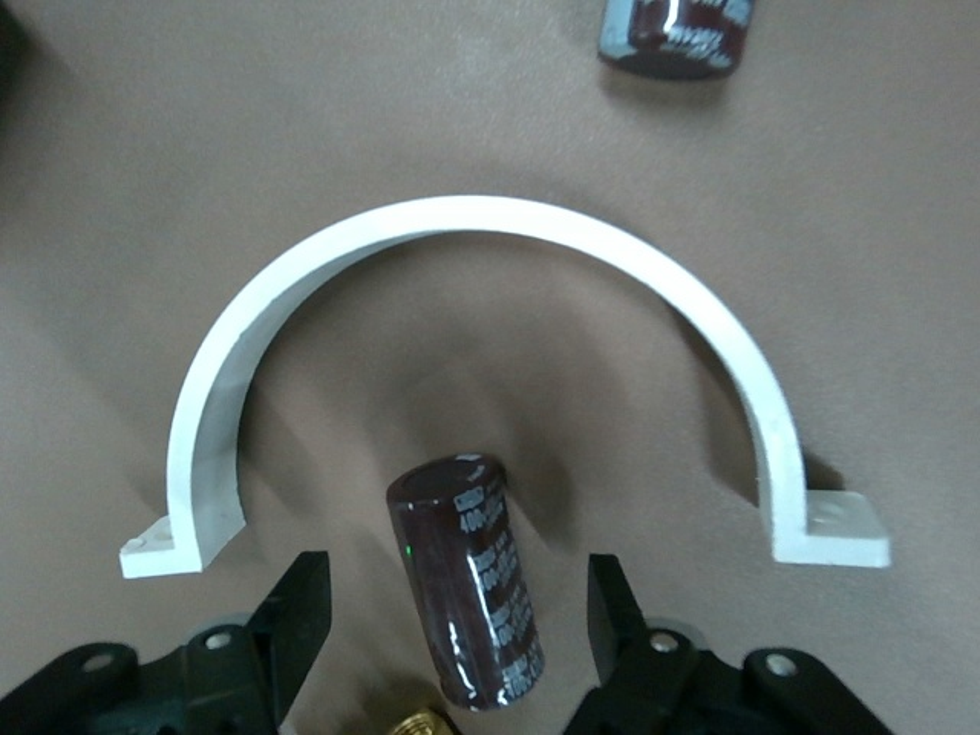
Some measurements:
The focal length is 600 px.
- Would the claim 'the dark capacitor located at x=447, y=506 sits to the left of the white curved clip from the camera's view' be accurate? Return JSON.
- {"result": "yes"}
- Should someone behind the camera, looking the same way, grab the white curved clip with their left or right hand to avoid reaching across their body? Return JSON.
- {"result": "right"}
